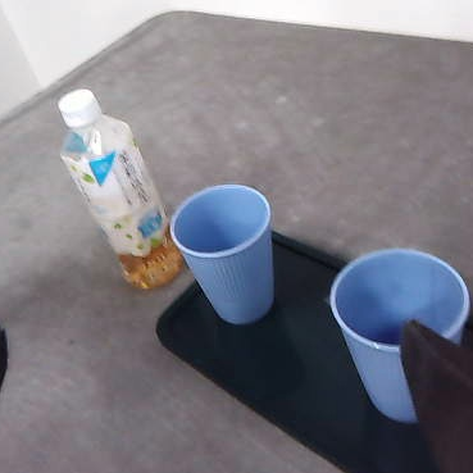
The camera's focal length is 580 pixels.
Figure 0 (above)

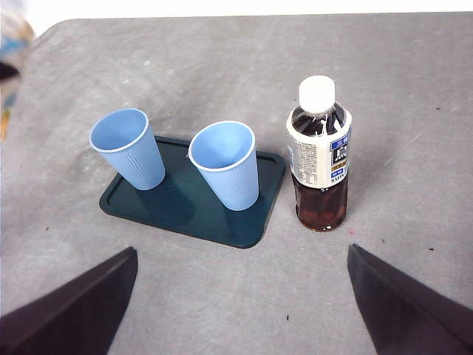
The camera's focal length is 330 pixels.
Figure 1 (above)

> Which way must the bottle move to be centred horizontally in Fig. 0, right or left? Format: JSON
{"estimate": "right"}
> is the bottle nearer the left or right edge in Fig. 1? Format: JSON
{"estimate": "right"}
